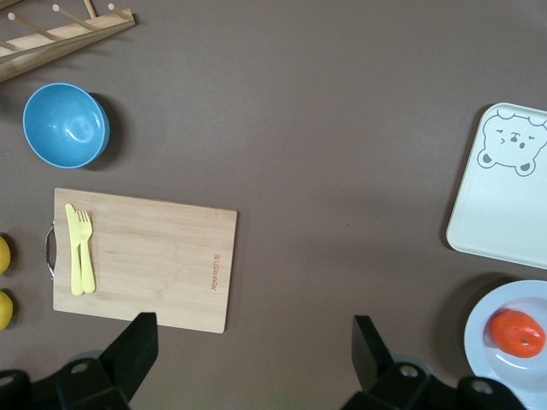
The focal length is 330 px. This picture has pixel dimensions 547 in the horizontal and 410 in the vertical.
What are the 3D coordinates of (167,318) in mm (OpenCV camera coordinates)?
(-204, 207, 623)

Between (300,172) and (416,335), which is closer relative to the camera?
(300,172)

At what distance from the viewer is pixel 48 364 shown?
65.6 cm

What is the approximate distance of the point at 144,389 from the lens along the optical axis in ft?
2.171

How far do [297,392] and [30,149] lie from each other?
67.9 cm

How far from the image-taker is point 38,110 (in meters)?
0.540

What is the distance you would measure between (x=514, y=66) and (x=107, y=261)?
792 millimetres

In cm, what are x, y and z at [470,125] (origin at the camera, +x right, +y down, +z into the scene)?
(33.8, -14.4, 57.1)

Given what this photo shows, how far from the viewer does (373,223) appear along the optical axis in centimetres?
60.1

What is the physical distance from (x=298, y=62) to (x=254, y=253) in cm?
34.3

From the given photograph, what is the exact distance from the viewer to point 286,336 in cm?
63.9

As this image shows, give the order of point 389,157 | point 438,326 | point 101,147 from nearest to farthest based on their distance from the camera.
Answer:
point 101,147 < point 389,157 < point 438,326

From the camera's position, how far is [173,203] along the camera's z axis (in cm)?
59.0

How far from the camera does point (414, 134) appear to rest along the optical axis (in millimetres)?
575

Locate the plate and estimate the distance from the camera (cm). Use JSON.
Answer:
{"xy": [479, 343], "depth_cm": 61.7}

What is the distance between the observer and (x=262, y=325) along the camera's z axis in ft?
2.085

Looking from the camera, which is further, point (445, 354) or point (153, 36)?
point (445, 354)

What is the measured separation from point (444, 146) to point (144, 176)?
53.4cm
